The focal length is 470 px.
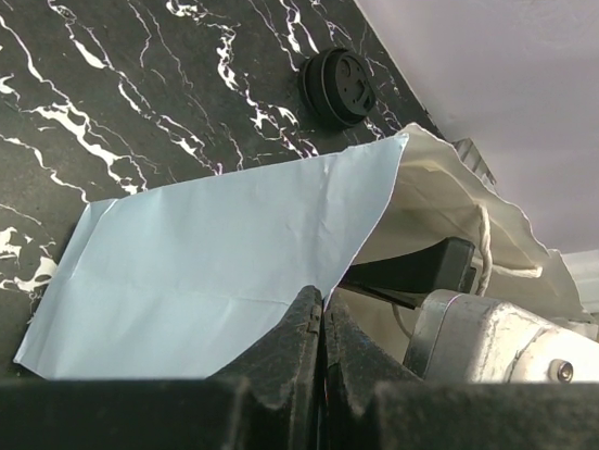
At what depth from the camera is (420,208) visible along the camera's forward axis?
19.4cm

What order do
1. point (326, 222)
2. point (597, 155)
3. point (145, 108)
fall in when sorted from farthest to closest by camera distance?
1. point (597, 155)
2. point (145, 108)
3. point (326, 222)

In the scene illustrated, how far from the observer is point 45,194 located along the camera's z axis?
0.347 m

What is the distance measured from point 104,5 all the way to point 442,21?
0.414 m

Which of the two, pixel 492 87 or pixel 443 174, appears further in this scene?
pixel 492 87

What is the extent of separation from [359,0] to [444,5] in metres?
0.110

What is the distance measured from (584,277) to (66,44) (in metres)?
0.474

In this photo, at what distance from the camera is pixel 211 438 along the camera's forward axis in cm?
3.1

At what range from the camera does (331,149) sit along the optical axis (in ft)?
1.761

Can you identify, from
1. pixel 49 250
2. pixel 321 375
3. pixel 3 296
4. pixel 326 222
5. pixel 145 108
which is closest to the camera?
pixel 321 375

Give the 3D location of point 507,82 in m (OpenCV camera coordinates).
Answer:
(0.282, -0.193, 0.620)

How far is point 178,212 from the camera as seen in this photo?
0.234m

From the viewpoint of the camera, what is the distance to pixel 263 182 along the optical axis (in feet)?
0.642

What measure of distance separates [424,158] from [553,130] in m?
0.574

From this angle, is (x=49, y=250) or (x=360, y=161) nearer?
(x=360, y=161)

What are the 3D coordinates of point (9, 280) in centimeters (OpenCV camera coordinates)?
(-19.4, 3.8, 32.4)

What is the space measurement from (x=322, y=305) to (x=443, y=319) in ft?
0.103

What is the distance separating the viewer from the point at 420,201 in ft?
0.625

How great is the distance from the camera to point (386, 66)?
0.633 m

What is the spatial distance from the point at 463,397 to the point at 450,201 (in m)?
0.162

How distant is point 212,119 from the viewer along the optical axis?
0.445 metres

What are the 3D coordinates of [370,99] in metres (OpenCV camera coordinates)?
(0.083, -0.143, 0.538)

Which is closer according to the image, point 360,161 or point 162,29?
point 360,161
